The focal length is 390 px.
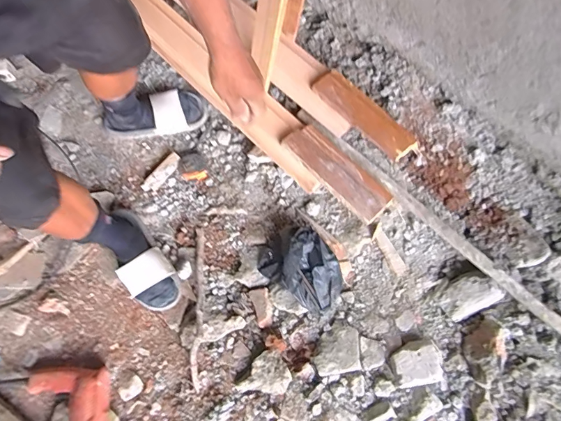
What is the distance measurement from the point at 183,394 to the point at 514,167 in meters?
0.943

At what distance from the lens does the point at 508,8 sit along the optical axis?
71.2 centimetres

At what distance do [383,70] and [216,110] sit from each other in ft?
1.471

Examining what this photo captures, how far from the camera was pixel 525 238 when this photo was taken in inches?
36.82

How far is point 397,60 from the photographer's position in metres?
0.987

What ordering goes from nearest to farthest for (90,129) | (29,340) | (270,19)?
(270,19) < (29,340) < (90,129)

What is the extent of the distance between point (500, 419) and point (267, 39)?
97.1 centimetres

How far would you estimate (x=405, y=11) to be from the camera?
2.866 ft

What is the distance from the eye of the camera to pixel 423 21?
2.824 feet

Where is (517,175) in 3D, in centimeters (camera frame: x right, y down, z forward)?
(59.1, -8.6, 96.8)

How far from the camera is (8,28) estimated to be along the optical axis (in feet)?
1.514

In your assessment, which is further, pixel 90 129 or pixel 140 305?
pixel 90 129

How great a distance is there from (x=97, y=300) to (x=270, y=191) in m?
0.486

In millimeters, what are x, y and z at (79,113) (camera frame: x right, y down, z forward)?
(-543, -261, 1051)

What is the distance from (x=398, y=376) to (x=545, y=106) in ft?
2.092

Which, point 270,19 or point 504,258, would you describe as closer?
point 270,19

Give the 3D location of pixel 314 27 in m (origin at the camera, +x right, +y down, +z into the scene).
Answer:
(0.093, -0.497, 1.055)

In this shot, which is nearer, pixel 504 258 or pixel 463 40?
pixel 463 40

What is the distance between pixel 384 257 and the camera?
0.916 m

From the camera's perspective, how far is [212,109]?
3.326 feet

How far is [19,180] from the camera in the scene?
1.759 feet

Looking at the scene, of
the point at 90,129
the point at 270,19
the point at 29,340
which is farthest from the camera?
the point at 90,129

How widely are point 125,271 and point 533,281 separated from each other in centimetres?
95.5
